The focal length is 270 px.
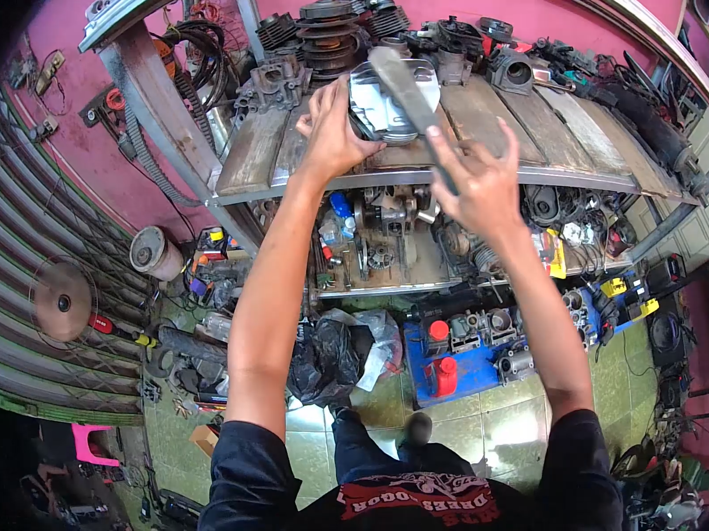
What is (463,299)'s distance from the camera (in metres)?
1.287

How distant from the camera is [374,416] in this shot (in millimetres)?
1190

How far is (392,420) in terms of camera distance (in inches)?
45.62

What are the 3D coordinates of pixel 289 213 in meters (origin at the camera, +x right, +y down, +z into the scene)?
(-0.079, -0.063, 0.321)

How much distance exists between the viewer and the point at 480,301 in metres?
1.262

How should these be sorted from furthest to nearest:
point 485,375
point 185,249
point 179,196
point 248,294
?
point 185,249
point 485,375
point 179,196
point 248,294

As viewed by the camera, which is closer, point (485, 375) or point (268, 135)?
point (268, 135)

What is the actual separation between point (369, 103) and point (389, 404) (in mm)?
1244

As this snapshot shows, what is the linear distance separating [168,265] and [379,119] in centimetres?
169.1

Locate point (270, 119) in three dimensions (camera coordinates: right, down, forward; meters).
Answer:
(-0.176, -0.299, 0.487)

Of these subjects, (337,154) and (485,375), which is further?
(485,375)

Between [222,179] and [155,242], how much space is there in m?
1.377

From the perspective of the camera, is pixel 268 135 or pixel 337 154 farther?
pixel 268 135

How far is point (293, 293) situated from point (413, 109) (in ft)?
0.841

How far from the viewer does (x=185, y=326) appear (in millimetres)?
1460

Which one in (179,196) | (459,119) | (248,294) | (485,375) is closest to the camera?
(248,294)

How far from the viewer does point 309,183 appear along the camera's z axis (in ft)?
1.085

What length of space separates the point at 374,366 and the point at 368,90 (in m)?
1.063

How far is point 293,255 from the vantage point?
1.051ft

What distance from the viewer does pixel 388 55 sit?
23.6 centimetres

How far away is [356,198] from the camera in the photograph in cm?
90.3

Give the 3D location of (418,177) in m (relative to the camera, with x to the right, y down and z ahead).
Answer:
(0.104, -0.145, 0.426)

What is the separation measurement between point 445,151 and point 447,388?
60.4cm
